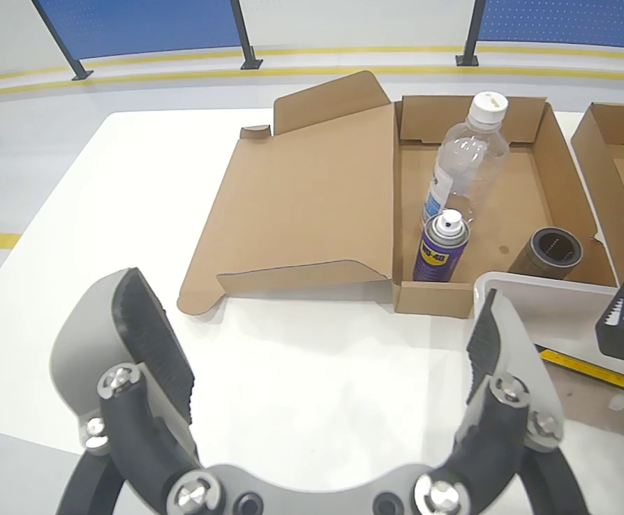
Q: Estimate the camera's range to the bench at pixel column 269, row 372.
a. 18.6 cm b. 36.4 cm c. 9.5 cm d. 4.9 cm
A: b.
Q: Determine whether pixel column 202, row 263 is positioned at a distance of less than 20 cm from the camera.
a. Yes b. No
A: b.
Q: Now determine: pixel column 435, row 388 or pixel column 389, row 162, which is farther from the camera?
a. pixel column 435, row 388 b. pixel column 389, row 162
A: b.
